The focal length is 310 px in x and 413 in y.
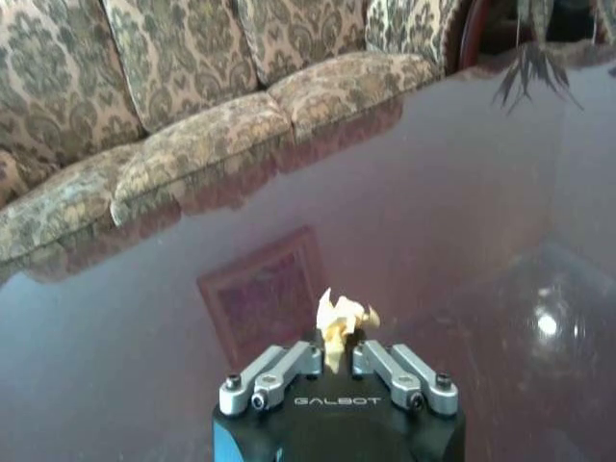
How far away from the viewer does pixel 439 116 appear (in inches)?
21.30

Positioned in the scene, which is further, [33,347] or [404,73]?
[404,73]

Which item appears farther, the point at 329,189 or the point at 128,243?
the point at 128,243

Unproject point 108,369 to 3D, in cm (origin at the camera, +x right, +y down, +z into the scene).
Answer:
(-20.0, 9.8, 30.7)

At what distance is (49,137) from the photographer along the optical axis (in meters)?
1.27

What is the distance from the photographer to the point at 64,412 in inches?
11.03

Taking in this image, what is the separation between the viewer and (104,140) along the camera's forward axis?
131.3 cm

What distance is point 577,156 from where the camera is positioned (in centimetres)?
35.2

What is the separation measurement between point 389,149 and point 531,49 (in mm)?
442

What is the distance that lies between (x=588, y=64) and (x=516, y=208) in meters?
0.40

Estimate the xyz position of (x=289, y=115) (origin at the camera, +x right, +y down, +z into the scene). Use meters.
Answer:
(-0.068, -0.294, 1.013)

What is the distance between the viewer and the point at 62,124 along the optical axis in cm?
127.1

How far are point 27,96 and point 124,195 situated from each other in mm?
746

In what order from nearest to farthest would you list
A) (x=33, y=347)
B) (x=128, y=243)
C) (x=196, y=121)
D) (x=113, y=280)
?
(x=33, y=347) → (x=113, y=280) → (x=128, y=243) → (x=196, y=121)

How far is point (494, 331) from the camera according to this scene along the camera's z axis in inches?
8.82

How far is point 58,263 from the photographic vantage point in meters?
0.54

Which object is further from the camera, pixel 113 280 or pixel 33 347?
pixel 113 280

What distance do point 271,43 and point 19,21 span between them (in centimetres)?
96.0

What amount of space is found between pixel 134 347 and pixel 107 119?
127.9 cm

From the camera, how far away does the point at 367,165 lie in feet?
1.57

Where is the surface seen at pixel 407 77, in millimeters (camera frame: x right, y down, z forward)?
(312, -384, 999)

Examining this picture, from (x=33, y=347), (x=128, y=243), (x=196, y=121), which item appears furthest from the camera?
(x=196, y=121)

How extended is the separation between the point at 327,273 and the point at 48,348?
331 mm
